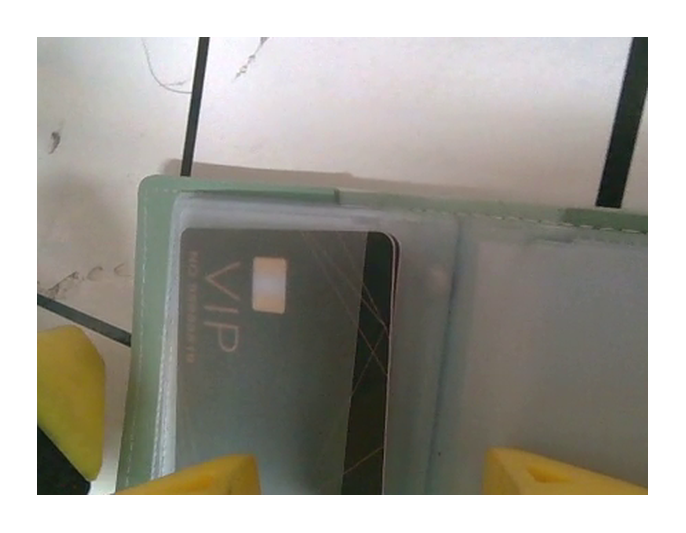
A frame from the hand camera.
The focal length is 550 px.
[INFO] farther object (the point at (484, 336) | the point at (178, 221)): point at (178, 221)
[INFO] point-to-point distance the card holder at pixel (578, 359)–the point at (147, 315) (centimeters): 10.8
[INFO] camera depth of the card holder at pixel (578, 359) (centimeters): 8.7
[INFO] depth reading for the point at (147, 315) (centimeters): 14.6
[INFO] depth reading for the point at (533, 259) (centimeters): 9.1
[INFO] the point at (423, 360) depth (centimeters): 10.1
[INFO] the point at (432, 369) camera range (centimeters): 10.0
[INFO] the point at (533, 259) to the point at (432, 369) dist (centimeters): 2.7
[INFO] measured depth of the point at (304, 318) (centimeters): 11.2
